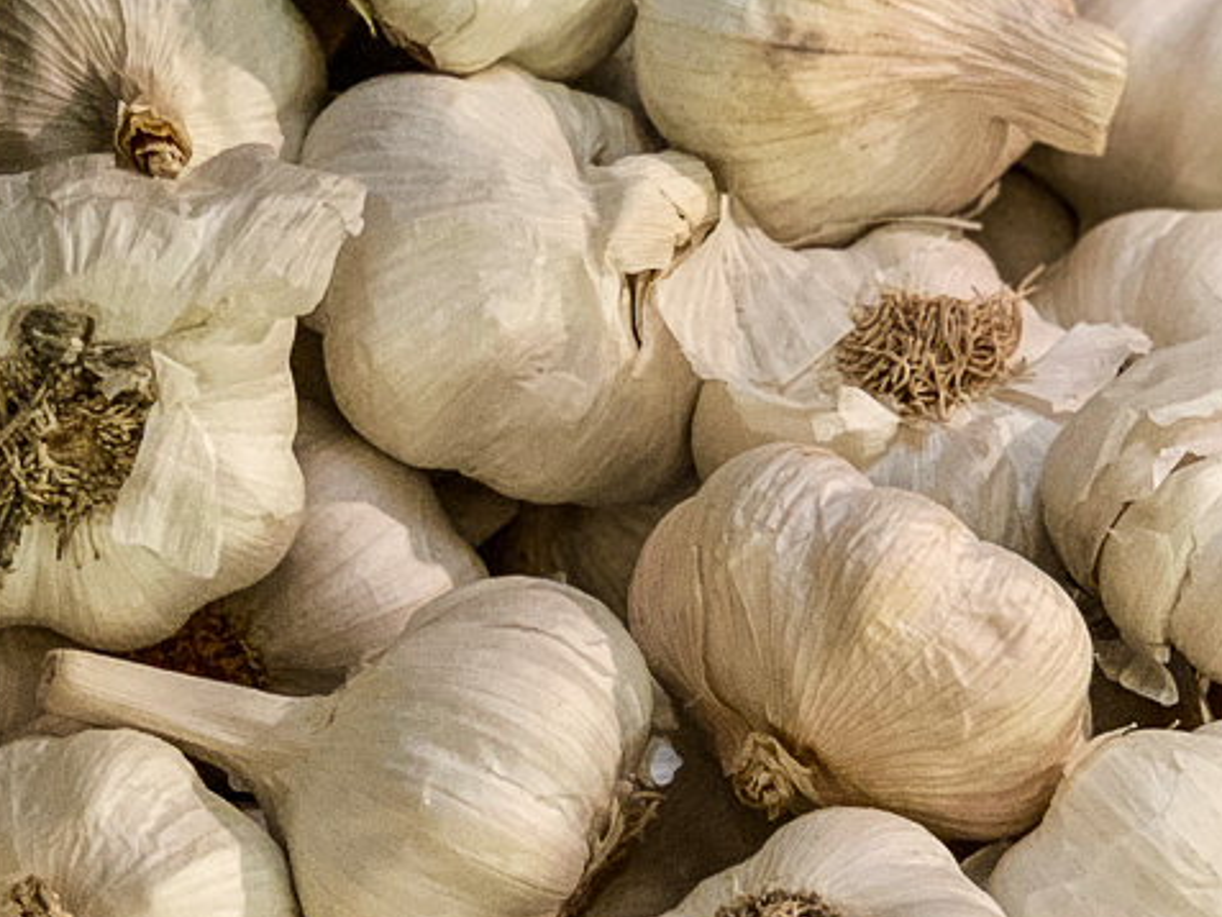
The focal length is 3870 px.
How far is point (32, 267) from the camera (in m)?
0.465
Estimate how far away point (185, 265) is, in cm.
46.2
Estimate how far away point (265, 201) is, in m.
0.468
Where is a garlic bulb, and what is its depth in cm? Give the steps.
Position in the image: (426, 797)
Opposite edges: (42, 705), (631, 823)
Size in the image = √((631 - 42)² + (823 - 705)²) = 601 px
Actual size ≈ 7.0 cm
Depth = focal length × actual size / size in the image = 3870 × 7.0 / 601 = 45.1 cm
